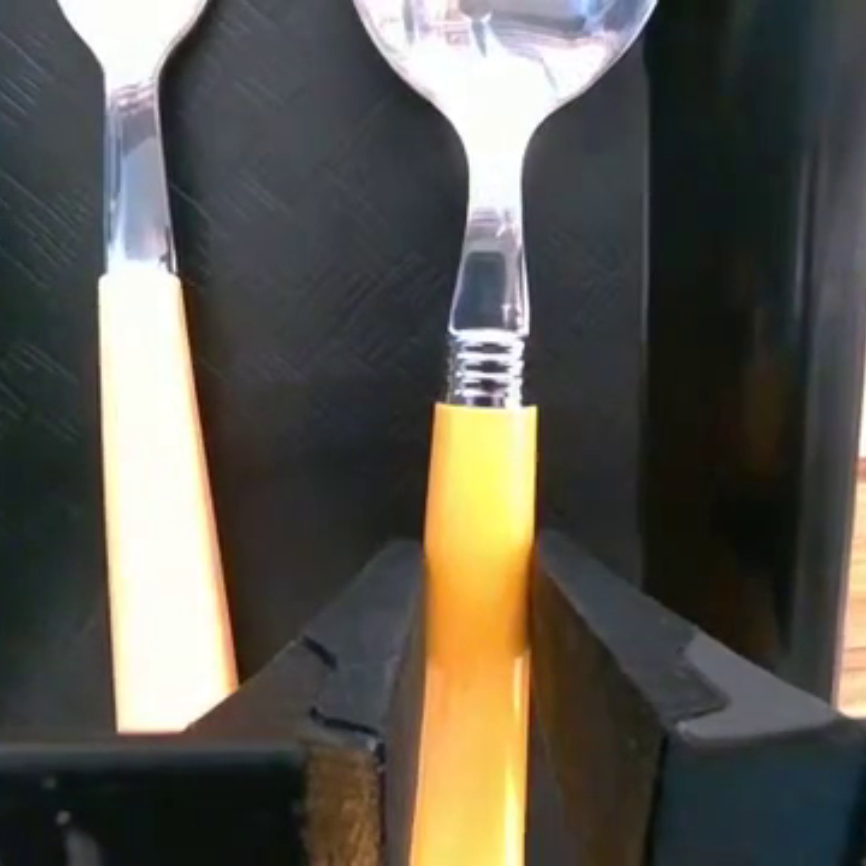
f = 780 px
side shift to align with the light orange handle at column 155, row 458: left by 4.4 cm
